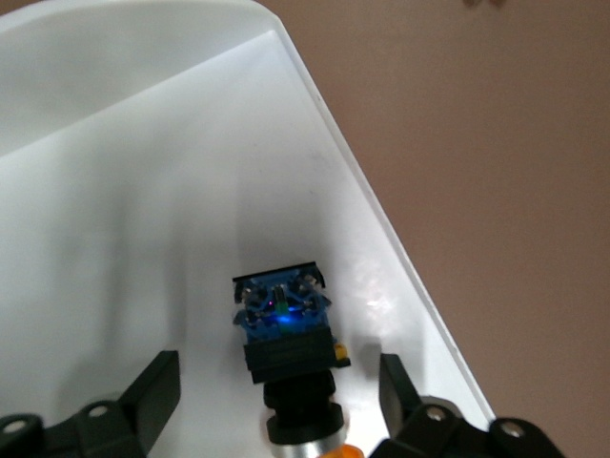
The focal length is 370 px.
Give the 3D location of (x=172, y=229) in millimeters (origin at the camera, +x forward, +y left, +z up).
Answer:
(173, 64, 0)

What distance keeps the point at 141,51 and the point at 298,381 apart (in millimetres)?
150

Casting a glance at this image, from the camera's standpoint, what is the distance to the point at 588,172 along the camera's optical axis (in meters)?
0.376

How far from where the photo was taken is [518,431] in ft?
0.314

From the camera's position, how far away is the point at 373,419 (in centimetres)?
16.3

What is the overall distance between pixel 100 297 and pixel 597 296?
42.7 cm

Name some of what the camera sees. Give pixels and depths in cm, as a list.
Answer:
- drawer [144,191]: 17.5 cm
- button [286,347]: 13.9 cm

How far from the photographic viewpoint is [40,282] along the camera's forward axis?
6.56 inches

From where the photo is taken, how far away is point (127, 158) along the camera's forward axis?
0.176 m

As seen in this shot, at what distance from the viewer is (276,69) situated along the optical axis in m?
0.180

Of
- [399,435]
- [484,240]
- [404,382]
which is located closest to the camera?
[399,435]

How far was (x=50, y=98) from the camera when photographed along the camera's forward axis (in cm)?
15.5

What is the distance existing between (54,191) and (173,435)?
12.5cm

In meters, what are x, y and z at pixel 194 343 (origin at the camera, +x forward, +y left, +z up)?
(0.168, 0.051, -0.052)

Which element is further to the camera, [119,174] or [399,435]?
[119,174]

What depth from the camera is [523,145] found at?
382mm

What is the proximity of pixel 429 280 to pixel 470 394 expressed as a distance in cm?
21.3

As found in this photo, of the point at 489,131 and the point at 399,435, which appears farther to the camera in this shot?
the point at 489,131
